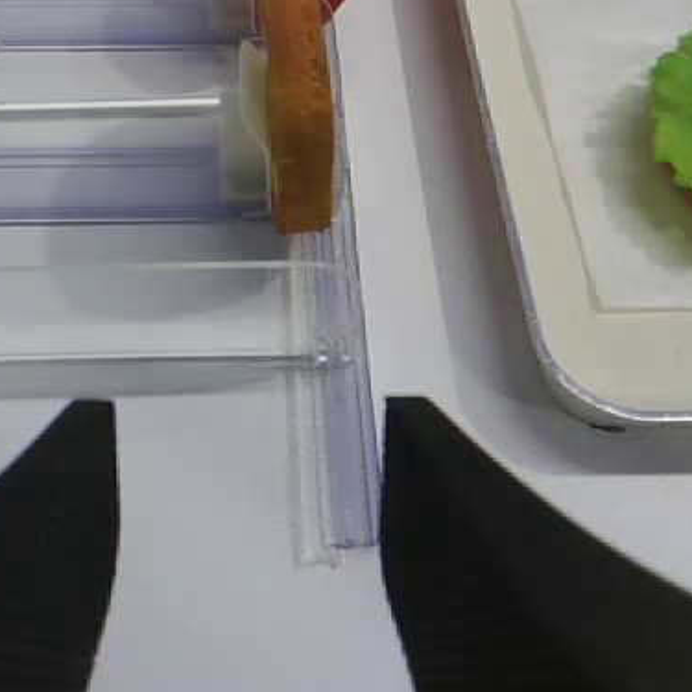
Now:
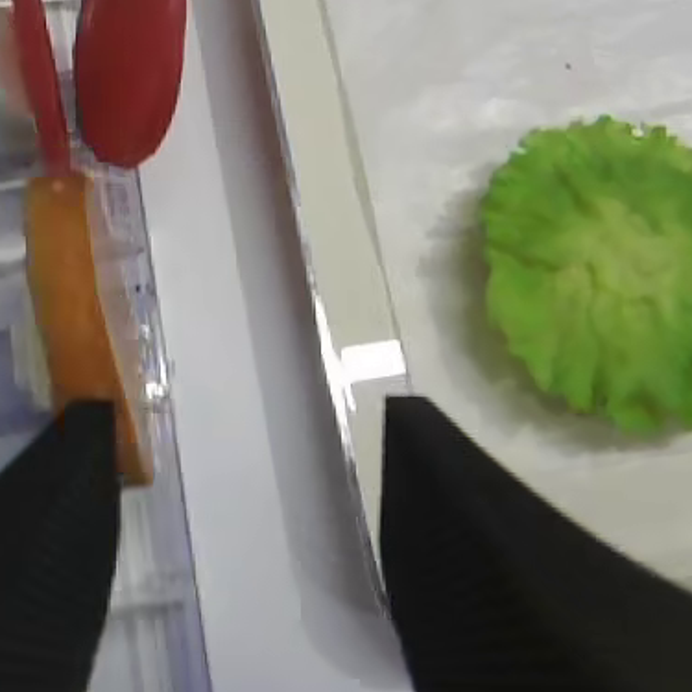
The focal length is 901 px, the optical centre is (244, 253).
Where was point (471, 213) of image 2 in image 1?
[638, 102]
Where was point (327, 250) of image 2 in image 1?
[498, 116]
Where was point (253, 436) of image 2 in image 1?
[422, 252]
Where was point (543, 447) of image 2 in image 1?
out of view
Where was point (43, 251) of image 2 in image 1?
out of view
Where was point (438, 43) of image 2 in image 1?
out of view
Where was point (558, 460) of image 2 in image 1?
out of view
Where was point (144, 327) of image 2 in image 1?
hidden
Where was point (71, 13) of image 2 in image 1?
out of view
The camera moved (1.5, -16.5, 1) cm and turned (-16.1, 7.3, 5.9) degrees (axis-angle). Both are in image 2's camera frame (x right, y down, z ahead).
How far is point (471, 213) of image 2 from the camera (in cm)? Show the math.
In image 1: (638, 102)
Lens distortion: small
Without the rotation = (638, 102) rotated by (16.1, -7.3, -5.9) degrees = (507, -202)
Parallax in y = -202 - 213 = -415 px
Pixels from centre = -202 - 253 = -455 px
Depth = (focal length * move down - pixels from centre * move ahead) / parallax = (901 * (-16.5) - (-455) * 1) / (-415) = (-14866.5 - (-455)) / (-415) = -14411.5 / (-415) = 34.7 cm
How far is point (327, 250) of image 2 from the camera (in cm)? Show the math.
In image 1: (498, 116)
Lens distortion: small
Without the rotation = (498, 116) rotated by (16.1, -7.3, -5.9) degrees = (365, -176)
Parallax in y = -176 - 250 = -426 px
Pixels from centre = -176 - 253 = -429 px
Depth = (focal length * move down - pixels from centre * move ahead) / parallax = (901 * (-16.5) - (-429) * 1) / (-426) = (-14866.5 - (-429)) / (-426) = -14437.5 / (-426) = 33.9 cm
